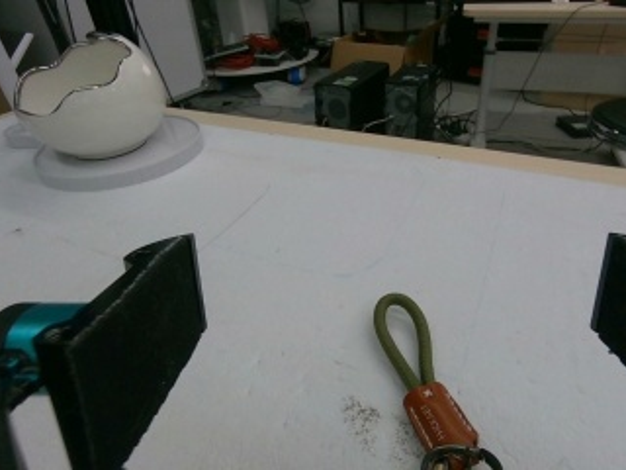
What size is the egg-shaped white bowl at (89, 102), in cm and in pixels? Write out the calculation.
Real span ≈ 12.7 cm
Edge pixels: (36, 136), (156, 66)
Apparent span = √((156 − 36)² + (136 − 66)²) = 139 px
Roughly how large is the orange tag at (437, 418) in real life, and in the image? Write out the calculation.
Real span ≈ 2.8 cm
Edge pixels: (419, 387), (452, 443)
Apparent span = √((452 − 419)² + (443 − 387)²) = 65 px
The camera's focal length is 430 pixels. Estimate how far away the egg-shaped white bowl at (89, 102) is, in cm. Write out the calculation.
Depth = focal length × real span ÷ apparent span = 430 × 12.7 ÷ 139 = 39.3 cm
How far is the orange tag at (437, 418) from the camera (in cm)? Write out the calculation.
Depth = focal length × real span ÷ apparent span = 430 × 2.8 ÷ 65 = 18.5 cm
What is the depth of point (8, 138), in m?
0.495
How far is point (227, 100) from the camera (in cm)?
257.7
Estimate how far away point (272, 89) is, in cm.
270.8
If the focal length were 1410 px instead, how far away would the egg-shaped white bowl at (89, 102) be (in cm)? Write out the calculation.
Depth = focal length × real span ÷ apparent span = 1410 × 12.7 ÷ 139 = 128.8 cm
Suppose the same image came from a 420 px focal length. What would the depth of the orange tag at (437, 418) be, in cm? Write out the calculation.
Depth = focal length × real span ÷ apparent span = 420 × 2.8 ÷ 65 = 18.1 cm
